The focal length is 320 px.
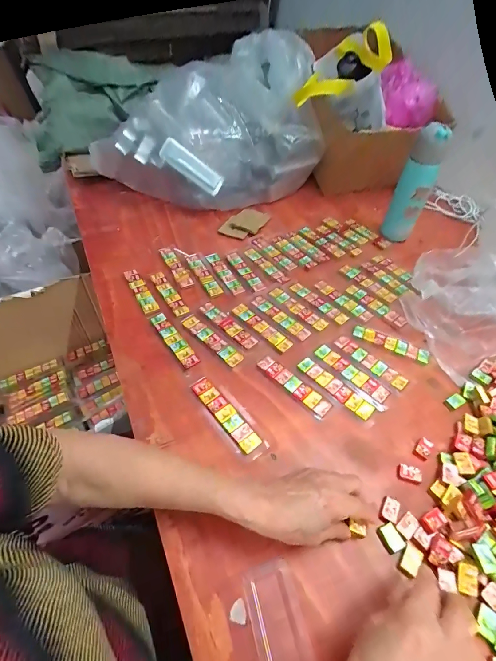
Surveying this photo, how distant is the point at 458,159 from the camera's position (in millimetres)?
819

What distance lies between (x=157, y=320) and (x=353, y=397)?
322 millimetres

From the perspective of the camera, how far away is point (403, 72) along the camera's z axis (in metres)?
0.774

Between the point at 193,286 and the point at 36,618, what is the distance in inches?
18.06

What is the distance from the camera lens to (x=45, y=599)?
0.234 m

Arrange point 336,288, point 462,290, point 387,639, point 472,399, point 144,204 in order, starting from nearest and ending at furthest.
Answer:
1. point 387,639
2. point 472,399
3. point 462,290
4. point 336,288
5. point 144,204

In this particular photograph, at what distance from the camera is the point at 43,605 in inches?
9.08

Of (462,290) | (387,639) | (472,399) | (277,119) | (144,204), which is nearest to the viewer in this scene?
(387,639)

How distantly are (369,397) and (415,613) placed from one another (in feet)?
0.795

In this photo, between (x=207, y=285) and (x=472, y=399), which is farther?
(x=207, y=285)

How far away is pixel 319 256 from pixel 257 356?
284 millimetres

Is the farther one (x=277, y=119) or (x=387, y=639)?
(x=277, y=119)

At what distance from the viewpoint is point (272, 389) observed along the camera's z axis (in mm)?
460

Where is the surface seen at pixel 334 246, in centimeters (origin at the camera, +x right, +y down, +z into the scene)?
(18.5, -17.9, 69.1)

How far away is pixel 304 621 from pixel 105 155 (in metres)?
0.899

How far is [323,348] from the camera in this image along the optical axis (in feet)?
1.652

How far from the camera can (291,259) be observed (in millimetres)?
653

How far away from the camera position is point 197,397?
0.440m

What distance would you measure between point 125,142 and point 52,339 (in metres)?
0.476

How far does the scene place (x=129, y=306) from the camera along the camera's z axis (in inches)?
21.61

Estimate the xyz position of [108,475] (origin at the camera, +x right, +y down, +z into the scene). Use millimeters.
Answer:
(-130, 135, 302)

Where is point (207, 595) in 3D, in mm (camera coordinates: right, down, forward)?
(-38, 252, 308)

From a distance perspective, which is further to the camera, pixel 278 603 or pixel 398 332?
pixel 398 332
